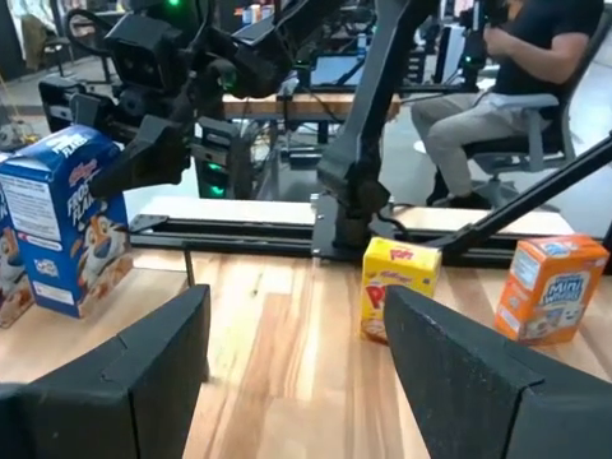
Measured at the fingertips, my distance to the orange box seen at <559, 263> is 16.7 in.
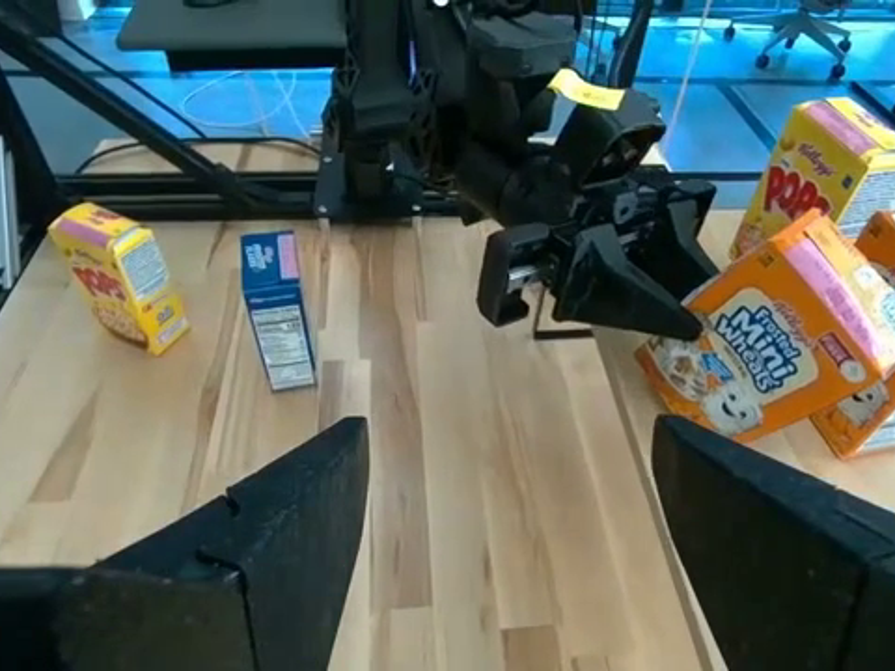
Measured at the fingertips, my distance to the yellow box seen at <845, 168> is 13.3 in.
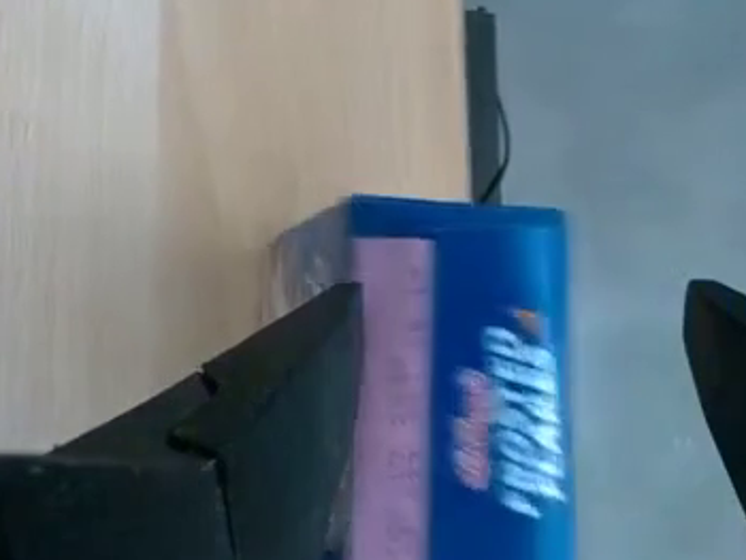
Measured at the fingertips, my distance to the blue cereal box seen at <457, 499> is 1.3 in.
